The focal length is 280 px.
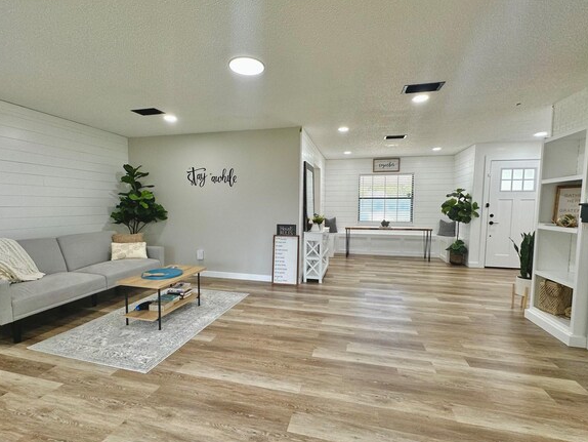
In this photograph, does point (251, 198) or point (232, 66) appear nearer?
point (232, 66)

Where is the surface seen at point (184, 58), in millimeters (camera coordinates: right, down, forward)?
(-903, -1333, 2310)

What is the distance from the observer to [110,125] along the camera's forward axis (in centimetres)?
427

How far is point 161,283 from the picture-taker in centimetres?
270

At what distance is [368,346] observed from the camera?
2.48m

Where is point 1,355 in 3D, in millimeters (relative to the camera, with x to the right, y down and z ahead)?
(-2407, 1104, 2221)

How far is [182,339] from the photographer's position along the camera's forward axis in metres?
2.51

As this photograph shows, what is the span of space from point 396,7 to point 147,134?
444 cm

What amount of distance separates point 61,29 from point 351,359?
10.6 ft

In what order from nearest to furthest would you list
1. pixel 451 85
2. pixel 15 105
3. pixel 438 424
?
pixel 438 424, pixel 451 85, pixel 15 105

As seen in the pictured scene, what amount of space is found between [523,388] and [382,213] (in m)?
5.56

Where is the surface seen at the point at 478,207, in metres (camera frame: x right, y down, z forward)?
(3.69, -0.26, 5.65)

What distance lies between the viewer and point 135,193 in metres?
4.59

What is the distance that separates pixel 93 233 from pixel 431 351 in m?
4.52

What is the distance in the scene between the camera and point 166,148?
16.0 ft

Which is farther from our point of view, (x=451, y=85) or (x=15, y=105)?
(x=15, y=105)

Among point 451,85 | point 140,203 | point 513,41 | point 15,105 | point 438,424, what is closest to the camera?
point 438,424

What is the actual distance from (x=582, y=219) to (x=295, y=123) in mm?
3325

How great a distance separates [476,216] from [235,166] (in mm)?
4824

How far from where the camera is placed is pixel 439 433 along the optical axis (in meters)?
1.53

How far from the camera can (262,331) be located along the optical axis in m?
2.74

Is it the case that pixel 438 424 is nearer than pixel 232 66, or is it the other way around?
pixel 438 424

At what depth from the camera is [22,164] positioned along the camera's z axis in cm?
346
